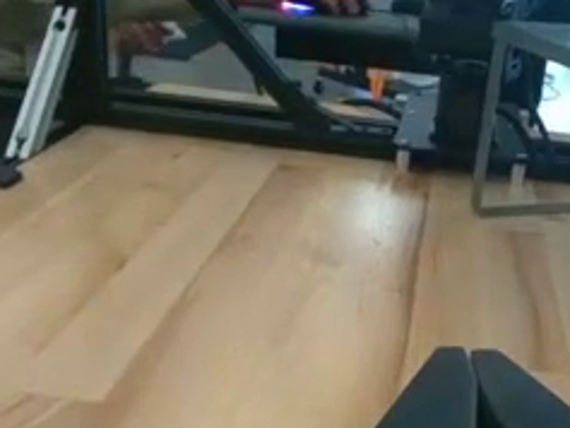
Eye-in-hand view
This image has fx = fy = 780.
| the point at <386, 366> distance from lens (centimeters) | 41.3 |
| distance camera to the point at <354, 75> (centimeters) | 109.6 |
| the point at <292, 164> observed depth (centimeters) | 70.5 |
| the point at <491, 306> depth (from camera) (centimeters) | 47.9 |
